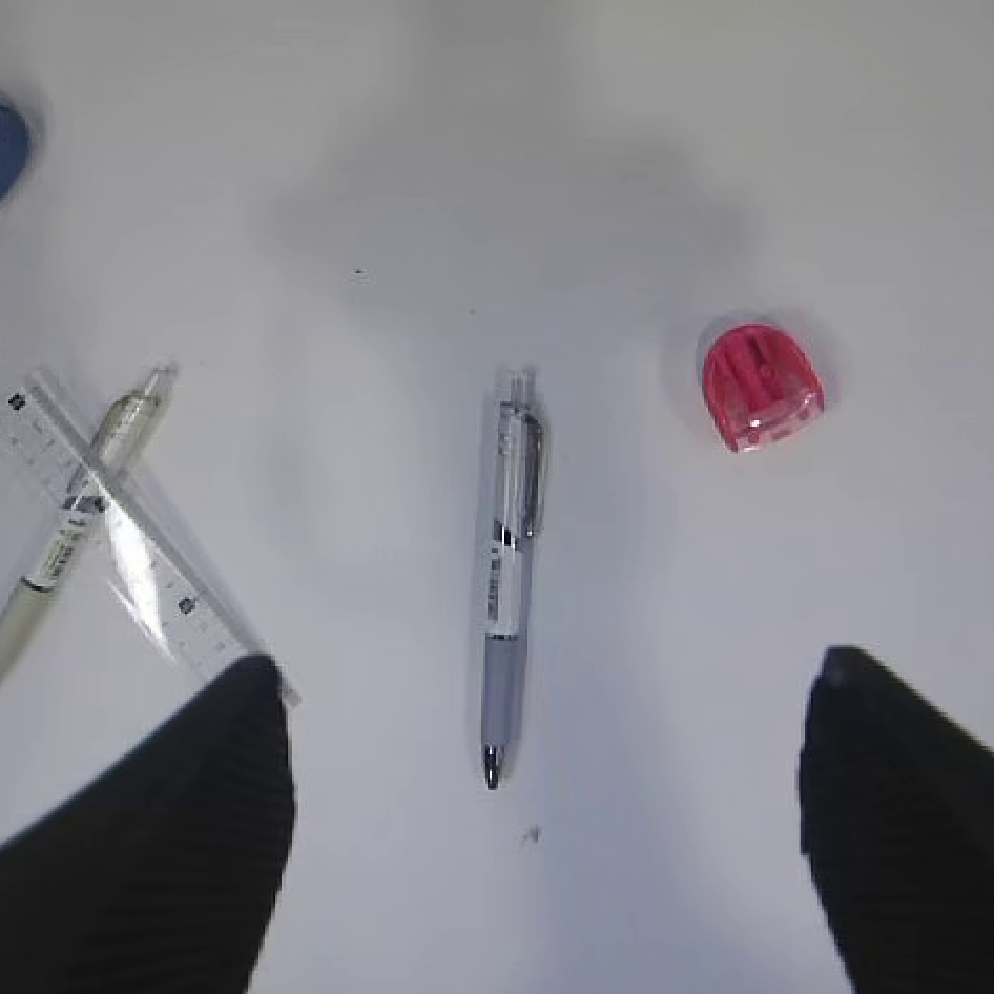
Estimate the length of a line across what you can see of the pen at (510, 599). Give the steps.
Physical span ≈ 14.9 cm
Endpoints: (499, 783), (524, 372)
Span in pixels = √((524 - 499)² + (783 - 372)²) = 412 px
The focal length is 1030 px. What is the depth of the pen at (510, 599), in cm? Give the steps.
Depth = focal length · physical span / span in pixels = 1030 · 14.9 / 412 = 37.2 cm
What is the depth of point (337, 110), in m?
0.39
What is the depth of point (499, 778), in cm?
37.9
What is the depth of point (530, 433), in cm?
37.1
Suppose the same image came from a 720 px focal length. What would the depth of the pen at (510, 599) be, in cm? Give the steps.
Depth = focal length · physical span / span in pixels = 720 · 14.9 / 412 = 26.0 cm
